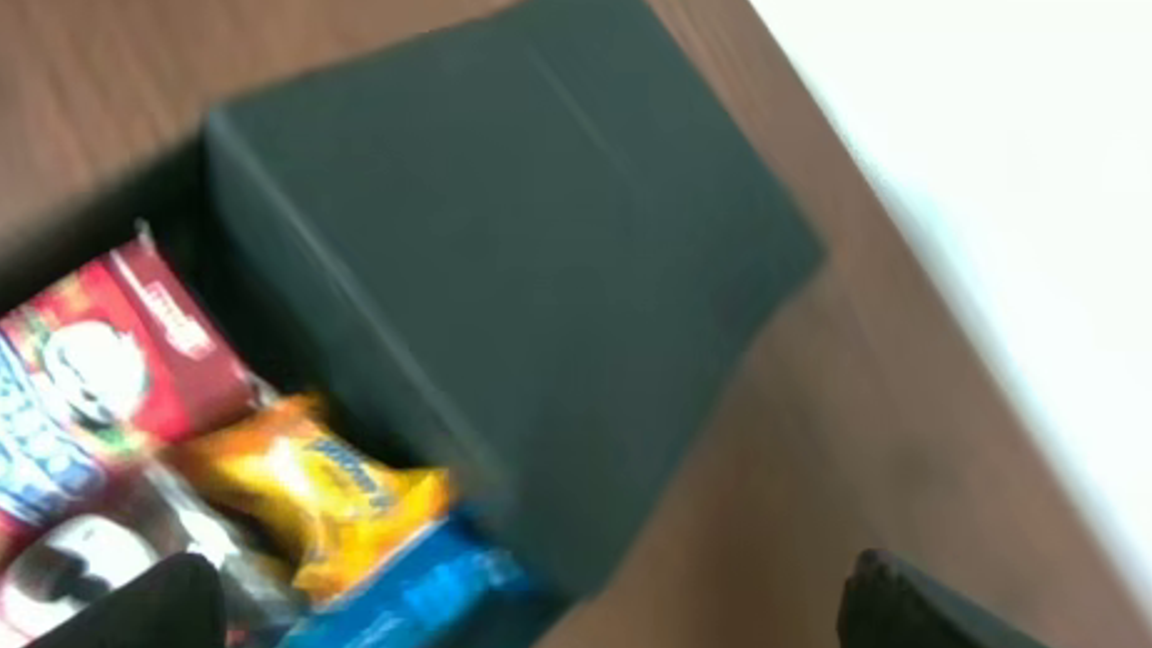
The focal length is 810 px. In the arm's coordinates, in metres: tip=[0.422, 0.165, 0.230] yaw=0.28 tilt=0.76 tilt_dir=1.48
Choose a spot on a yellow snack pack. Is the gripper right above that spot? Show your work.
Yellow snack pack: pixel (342, 507)
Where the gripper would land: (342, 569)
Gap right in the picture ≈ -0.002 m
Gap up in the picture ≈ 0.019 m
Picture right, in the arm's axes = (cos(yaw), sin(yaw)) = (cos(0.28), sin(0.28)) = (0.961, 0.276)
Picture up, in the arm's axes = (-sin(yaw), cos(yaw)) = (-0.276, 0.961)
Move = gap right × picture right + gap up × picture up = -0.002 × (0.961, 0.276) + 0.019 × (-0.276, 0.961) = (-0.007, 0.018) m
New position = tip + move = (0.422, 0.165) + (-0.007, 0.018) = (0.415, 0.183) m
Distance to move = √((-0.007)² + 0.018²) = 0.019 m
Lined up (within 0.02 m)? 0.019 < 0.02, so yes
